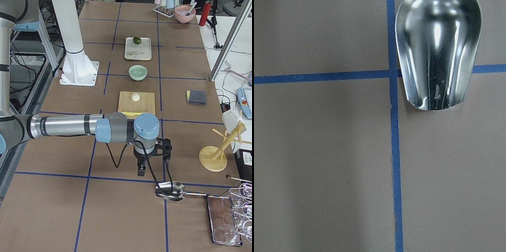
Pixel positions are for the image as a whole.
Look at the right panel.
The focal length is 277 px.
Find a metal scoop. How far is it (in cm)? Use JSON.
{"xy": [438, 43], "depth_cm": 32.2}
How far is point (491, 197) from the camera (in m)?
0.35
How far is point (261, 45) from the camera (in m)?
0.36
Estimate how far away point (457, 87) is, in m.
0.33
